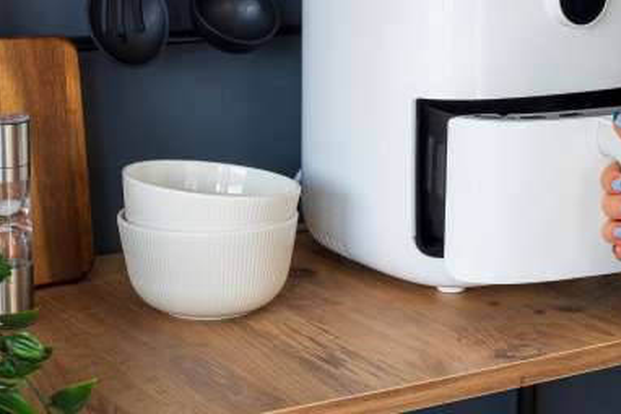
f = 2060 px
**Question:** camera to the white ceramic bowl seen at [207, 268] distance pls
Answer in feet. Reply in plain English.
**Answer:** About 4.9 feet.

**Question:** Is it the case that the point at [290, 80] lies farther from the camera than the white air fryer seen at [482, 83]?
**Answer:** Yes

**Question:** What is the distance between the white ceramic bowl seen at [207, 268] and the pepper grinder seen at [8, 207], measured point to point, in feet? Reply in plain English.
**Answer:** My estimate is 0.5 feet.

**Question:** Can you tell how far the pepper grinder seen at [8, 207] is from the camera, in feet? Reply in plain English.
**Answer:** Looks like 4.9 feet.

